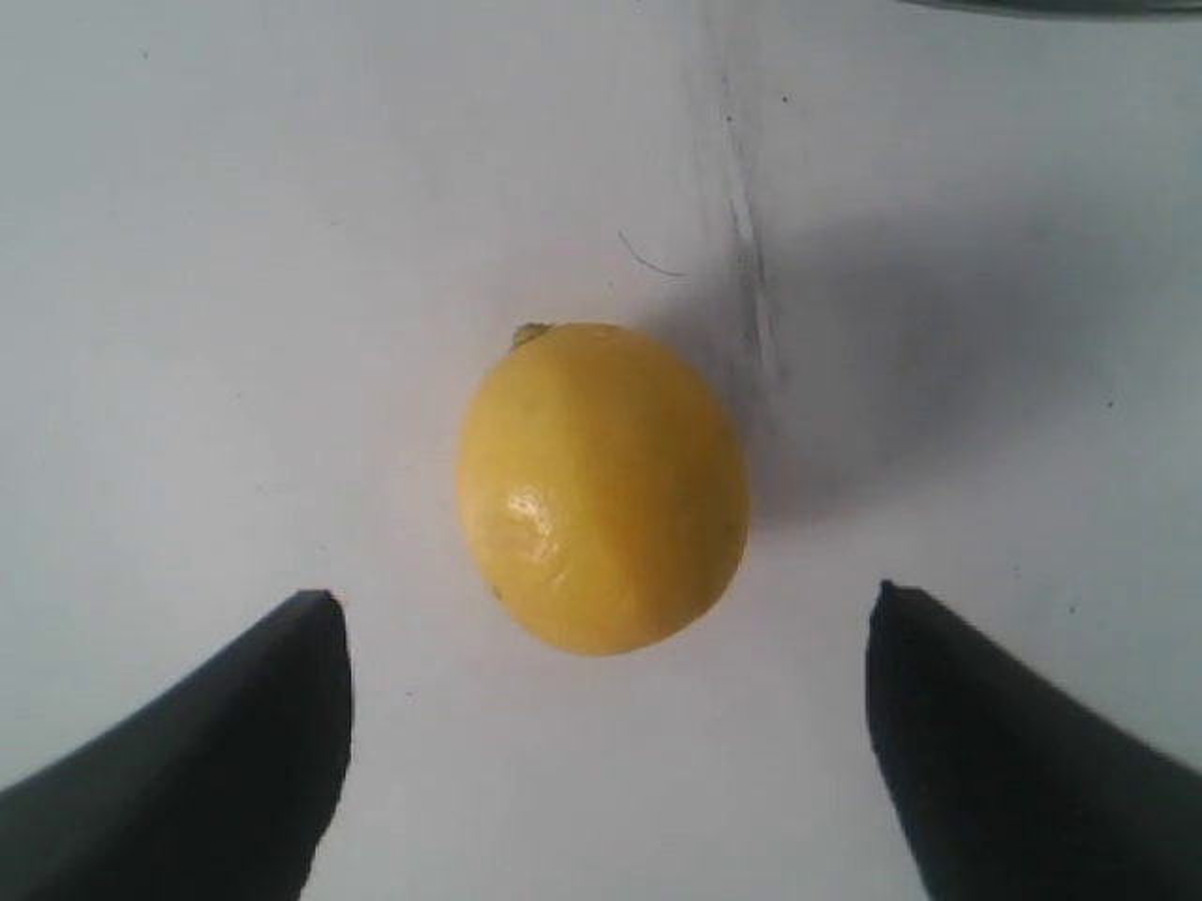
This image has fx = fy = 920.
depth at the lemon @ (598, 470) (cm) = 16
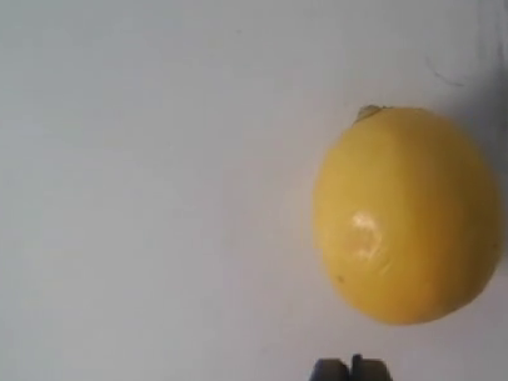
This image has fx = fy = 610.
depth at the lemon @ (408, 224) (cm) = 16
